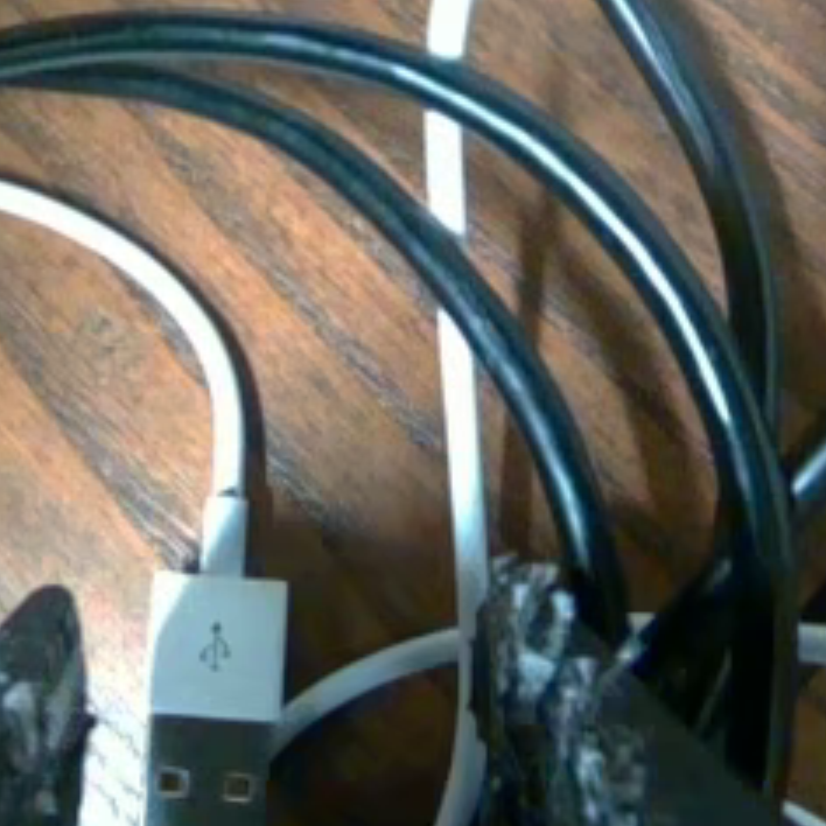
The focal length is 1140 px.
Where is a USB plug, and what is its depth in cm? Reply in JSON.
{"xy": [215, 610], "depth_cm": 10.9}
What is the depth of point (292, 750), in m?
0.114
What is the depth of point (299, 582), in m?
0.119
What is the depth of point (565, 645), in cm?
7.9
